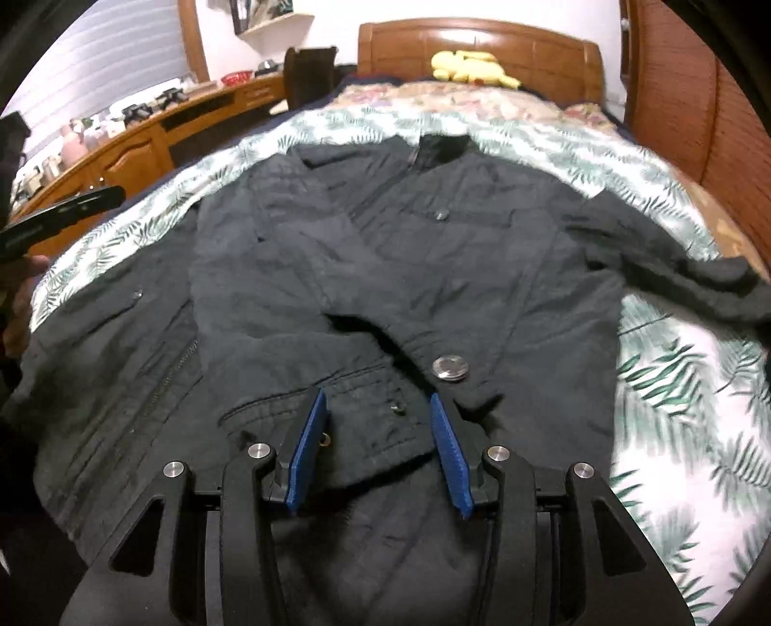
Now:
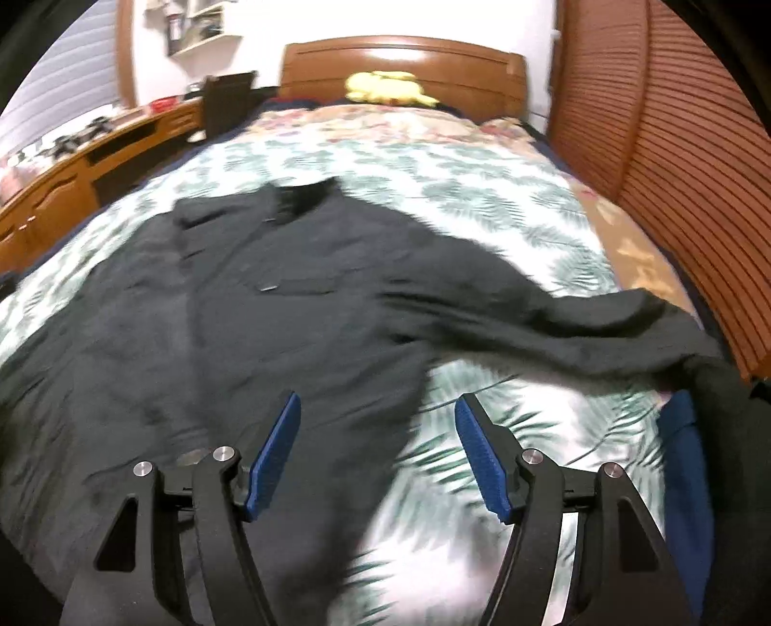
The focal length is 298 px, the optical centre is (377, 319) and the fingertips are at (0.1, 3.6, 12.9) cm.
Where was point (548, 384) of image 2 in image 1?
[693, 324]
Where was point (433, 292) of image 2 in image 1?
[611, 231]
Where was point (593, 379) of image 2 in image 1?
[721, 324]
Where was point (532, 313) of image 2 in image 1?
[678, 262]
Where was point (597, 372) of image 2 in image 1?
[727, 316]
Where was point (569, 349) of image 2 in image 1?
[707, 294]
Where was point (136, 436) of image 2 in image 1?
[319, 350]
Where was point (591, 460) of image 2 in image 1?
[730, 390]
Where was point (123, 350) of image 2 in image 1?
[275, 259]
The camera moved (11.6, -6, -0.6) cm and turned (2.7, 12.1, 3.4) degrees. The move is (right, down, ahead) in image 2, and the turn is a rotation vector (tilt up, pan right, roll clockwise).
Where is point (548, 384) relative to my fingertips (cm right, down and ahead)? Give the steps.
Same point in image 1: (693, 324)
Lens distortion: too large to triangulate
Depth by eye: about 22.8 cm
Right of the camera: about 15.1 cm
Down from the camera: about 5.7 cm
Offset = (right, down, depth) - fingertips = (15.1, 5.7, 22.8) - (0.1, 3.6, 12.9) = (15.0, 2.1, 9.9) cm
Between the fingers? no
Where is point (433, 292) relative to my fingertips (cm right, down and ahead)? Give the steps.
Same point in image 1: (611, 231)
Lens distortion: too large to triangulate
Depth by eye: about 25.7 cm
Right of the camera = (x - centre x) * depth / focal length = (433 - 377) * 25.7 / 298 = 4.8 cm
Down from the camera = (y - centre y) * depth / focal length = (292 - 319) * 25.7 / 298 = -2.3 cm
Offset = (right, down, depth) - fingertips = (4.8, -2.3, 25.7) - (0.1, 3.6, 12.9) = (4.7, -5.9, 12.8) cm
Between the fingers? no
